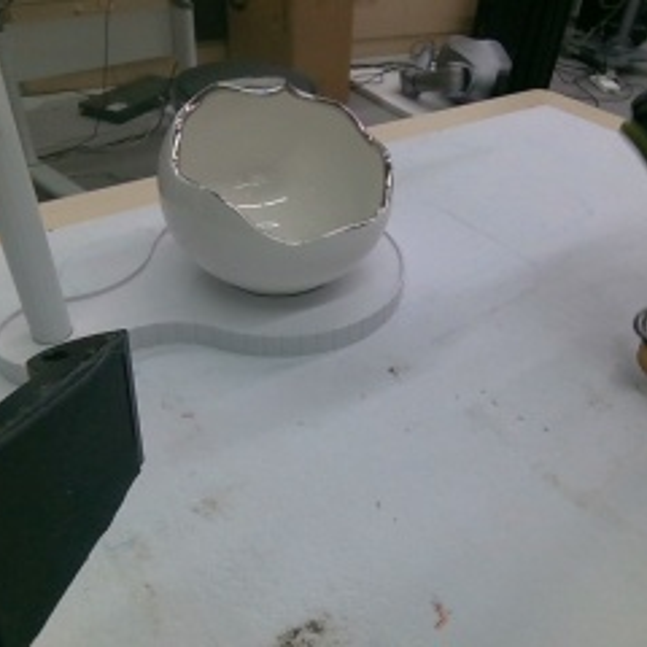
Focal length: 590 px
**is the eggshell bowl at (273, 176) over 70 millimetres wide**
Yes

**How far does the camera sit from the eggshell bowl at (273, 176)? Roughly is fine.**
0.39 metres

